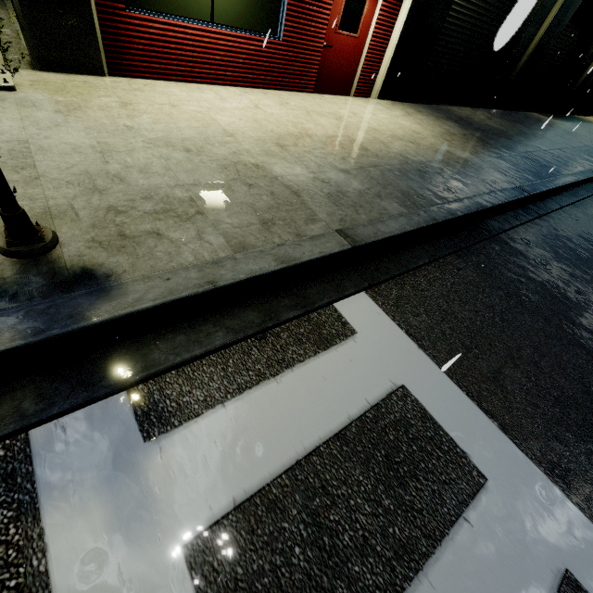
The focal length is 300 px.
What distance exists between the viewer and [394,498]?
1906mm

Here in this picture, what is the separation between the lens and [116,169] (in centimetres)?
328

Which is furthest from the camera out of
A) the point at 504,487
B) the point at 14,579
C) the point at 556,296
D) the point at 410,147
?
the point at 410,147

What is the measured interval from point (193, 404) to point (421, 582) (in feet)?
5.51

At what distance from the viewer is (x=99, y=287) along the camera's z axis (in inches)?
84.5

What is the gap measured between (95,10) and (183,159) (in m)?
3.42

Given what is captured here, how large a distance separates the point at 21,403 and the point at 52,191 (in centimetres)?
204

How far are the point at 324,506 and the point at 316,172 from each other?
403 cm

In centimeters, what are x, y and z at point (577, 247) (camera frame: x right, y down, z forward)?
(503, -87, 531)

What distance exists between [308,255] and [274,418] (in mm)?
1558

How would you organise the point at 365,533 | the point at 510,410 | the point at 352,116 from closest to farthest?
the point at 365,533 → the point at 510,410 → the point at 352,116

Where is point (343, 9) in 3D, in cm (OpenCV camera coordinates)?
(109, -667, 690)

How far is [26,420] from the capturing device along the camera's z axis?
1693 mm

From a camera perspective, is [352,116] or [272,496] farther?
[352,116]

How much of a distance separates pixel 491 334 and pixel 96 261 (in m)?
3.83

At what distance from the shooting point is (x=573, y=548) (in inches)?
76.4

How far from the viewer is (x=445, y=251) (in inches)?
159

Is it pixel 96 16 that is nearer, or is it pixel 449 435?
pixel 449 435

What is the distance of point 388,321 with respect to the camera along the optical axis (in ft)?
9.80

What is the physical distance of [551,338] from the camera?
3379 millimetres

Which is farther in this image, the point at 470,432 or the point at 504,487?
the point at 470,432

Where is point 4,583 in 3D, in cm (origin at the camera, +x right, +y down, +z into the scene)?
(-131, 128, 132)

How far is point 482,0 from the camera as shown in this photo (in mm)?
9227
